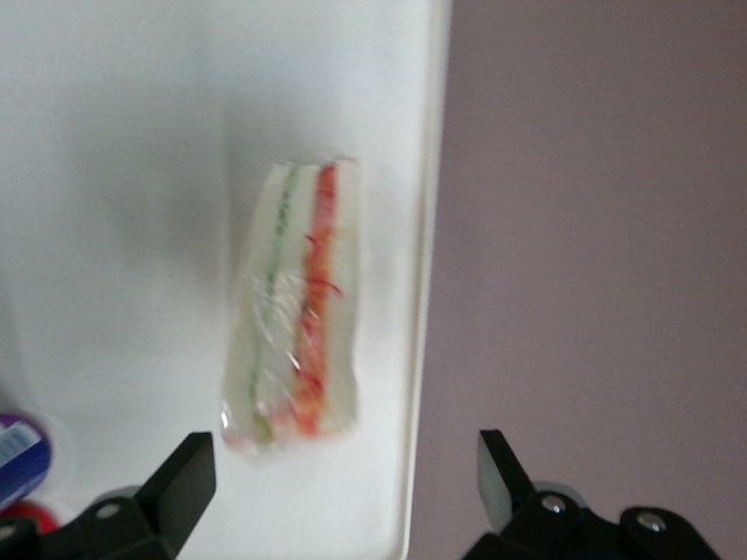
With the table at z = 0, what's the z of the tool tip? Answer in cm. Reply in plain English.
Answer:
The drop is 11.1 centimeters.
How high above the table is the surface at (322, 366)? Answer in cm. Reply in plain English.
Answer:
It's 7.0 centimeters up.
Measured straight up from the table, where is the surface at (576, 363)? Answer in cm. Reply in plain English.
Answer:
Its height is 0.0 centimeters.
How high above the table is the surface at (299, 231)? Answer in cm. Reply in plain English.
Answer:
It's 3.9 centimeters up.
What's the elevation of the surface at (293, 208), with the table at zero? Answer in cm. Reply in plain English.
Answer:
It's 3.0 centimeters up.
